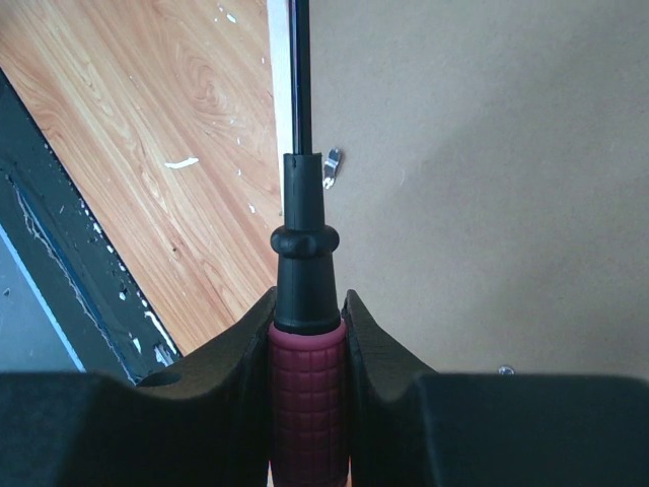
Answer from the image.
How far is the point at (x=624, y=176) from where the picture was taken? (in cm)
approx. 18.7 centimetres
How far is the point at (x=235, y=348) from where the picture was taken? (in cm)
approx. 9.3 centimetres
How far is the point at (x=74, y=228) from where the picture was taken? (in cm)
approx. 40.0 centimetres
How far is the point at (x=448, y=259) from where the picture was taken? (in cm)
approx. 23.0 centimetres
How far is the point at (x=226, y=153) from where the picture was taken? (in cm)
approx. 30.3 centimetres
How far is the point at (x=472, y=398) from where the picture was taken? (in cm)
approx. 3.3 centimetres
